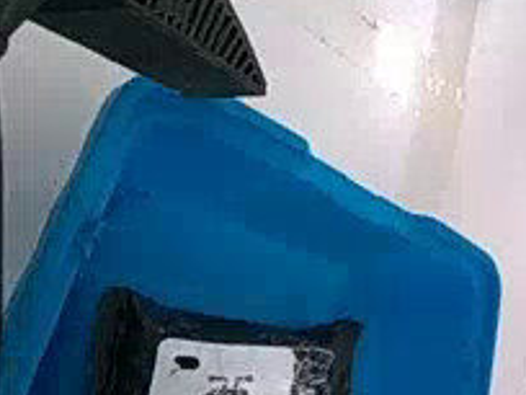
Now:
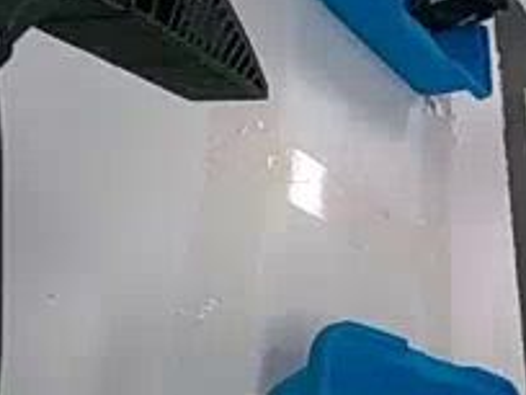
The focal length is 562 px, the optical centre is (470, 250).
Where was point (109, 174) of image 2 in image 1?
out of view
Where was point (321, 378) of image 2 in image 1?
[113, 137]
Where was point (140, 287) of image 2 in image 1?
out of view
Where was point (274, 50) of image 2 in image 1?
out of view
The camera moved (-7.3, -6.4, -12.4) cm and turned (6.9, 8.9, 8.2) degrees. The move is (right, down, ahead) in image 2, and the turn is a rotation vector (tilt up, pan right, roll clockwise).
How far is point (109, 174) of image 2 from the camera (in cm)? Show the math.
Same point in image 1: out of view, so can't triangulate
Estimated depth: about 29.8 cm
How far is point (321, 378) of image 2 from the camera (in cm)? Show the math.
Same point in image 1: (113, 137)
Lens distortion: small
With the camera's turn undone = (113, 137) rotated by (-6.9, -8.9, -8.2) degrees = (-28, 261)
Parallax in x = -28 - 321 = -349 px
Pixels from centre = -28 - 470 = -498 px
Depth = (focal length * move right - pixels from centre * move ahead) / parallax = (562 * (-7.3) - (-498) * (-12.4)) / (-349) = (-4102.6 - 6175.2) / (-349) = -10277.8 / (-349) = 29.4 cm
